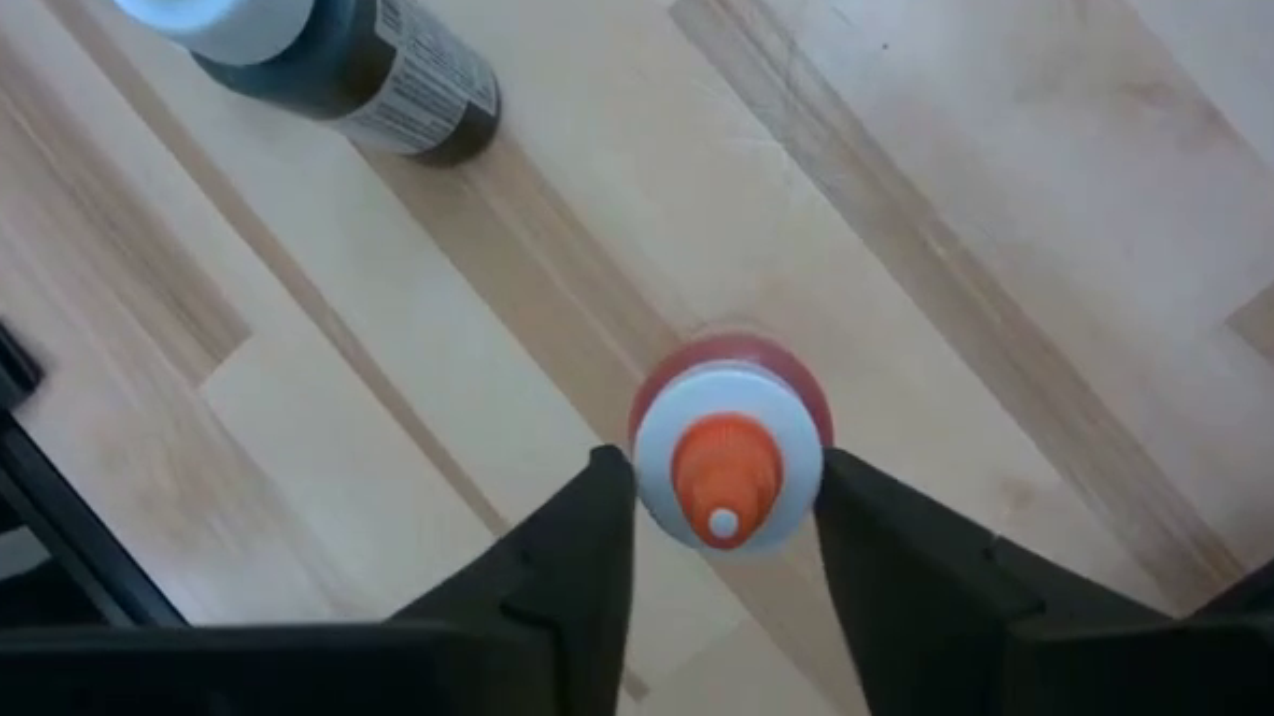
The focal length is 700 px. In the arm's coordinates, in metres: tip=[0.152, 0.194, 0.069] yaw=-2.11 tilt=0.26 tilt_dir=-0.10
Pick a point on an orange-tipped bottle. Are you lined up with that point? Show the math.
Orange-tipped bottle: pixel (726, 463)
Going straight down, the gripper lands at: (726, 474)
Offset right in the image: about -0.001 m
Offset up in the image: about 0.007 m
Image right, in the arm's axes = (cos(yaw), sin(yaw)) = (cos(-2.11), sin(-2.11)) = (-0.513, -0.858)
Image up, in the arm's axes = (-sin(yaw), cos(yaw)) = (0.858, -0.513)
Move = offset right * image right + offset up * image up = -0.001 * (-0.513, -0.858) + 0.007 * (0.858, -0.513) = (0.007, -0.003) m
New position = tip + move = (0.152, 0.194) + (0.007, -0.003) = (0.159, 0.191) m
Distance to move = sqrt(0.007^2 + (-0.003)^2) = 0.008 m
Lined up (within 0.02 m)? 0.008 < 0.02, so yes
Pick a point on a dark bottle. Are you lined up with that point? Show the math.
Dark bottle: pixel (313, 41)
Going straight down, the gripper lands at: (726, 474)
Offset right in the image: about -0.071 m
Offset up in the image: about 0.070 m
Image right, in the arm's axes = (cos(yaw), sin(yaw)) = (cos(-2.11), sin(-2.11)) = (-0.513, -0.858)
Image up, in the arm's axes = (-sin(yaw), cos(yaw)) = (0.858, -0.513)
Move = offset right * image right + offset up * image up = -0.071 * (-0.513, -0.858) + 0.070 * (0.858, -0.513) = (0.096, 0.025) m
New position = tip + move = (0.152, 0.194) + (0.096, 0.025) = (0.248, 0.219) m
Distance to move = sqrt(0.096^2 + 0.025^2) = 0.099 m
Lined up (within 0.02 m)? 0.099 >= 0.02, so no
